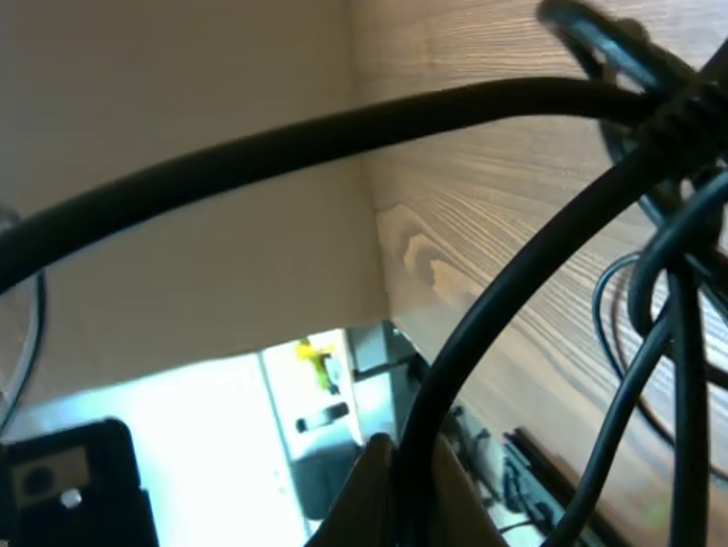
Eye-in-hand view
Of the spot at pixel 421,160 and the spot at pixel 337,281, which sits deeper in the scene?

spot at pixel 337,281

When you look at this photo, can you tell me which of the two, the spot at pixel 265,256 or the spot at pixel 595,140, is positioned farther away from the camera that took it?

spot at pixel 265,256

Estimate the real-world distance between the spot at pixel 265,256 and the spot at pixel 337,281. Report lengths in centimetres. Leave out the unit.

12.6

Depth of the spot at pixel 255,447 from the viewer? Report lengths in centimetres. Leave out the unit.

281.3

